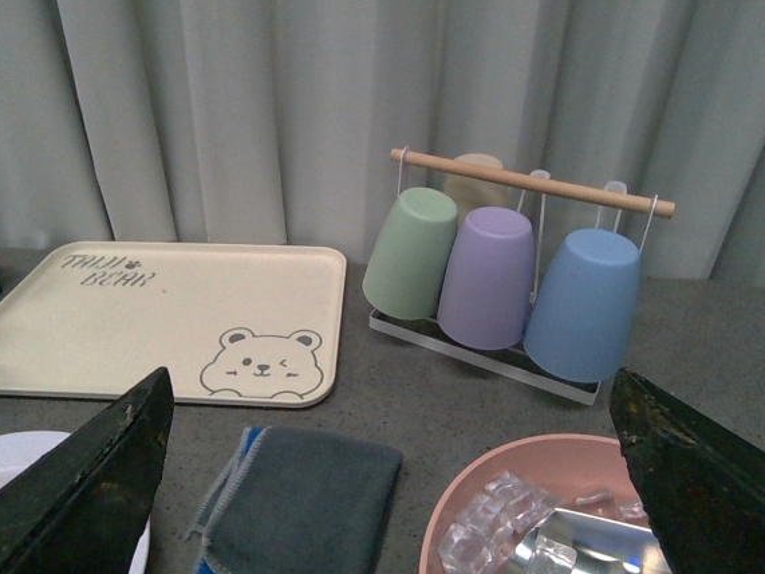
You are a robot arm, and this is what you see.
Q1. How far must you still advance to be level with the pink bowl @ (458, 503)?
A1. 123 mm

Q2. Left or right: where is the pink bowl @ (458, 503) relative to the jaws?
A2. right

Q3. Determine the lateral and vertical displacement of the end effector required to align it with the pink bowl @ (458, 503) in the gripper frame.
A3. 63 mm to the right, 209 mm down

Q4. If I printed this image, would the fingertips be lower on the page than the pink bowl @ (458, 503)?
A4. no

